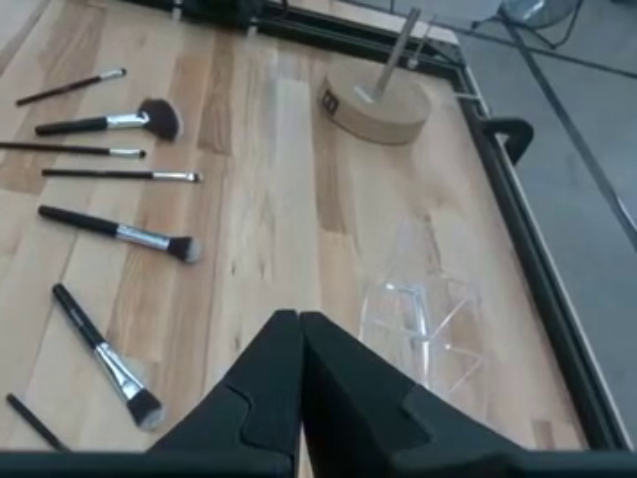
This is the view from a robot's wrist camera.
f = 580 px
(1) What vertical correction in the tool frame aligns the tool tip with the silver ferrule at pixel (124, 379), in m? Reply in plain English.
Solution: In the wrist view, the vertical jog that puts the tool tip in line with the silver ferrule at pixel (124, 379) is 0.190 m down.
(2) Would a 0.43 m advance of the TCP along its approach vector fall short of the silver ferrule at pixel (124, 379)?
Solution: No.
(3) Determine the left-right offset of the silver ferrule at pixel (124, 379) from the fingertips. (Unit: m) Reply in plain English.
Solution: The horizontal offset in the image from the tool tip to the silver ferrule at pixel (124, 379) is 0.095 m left.
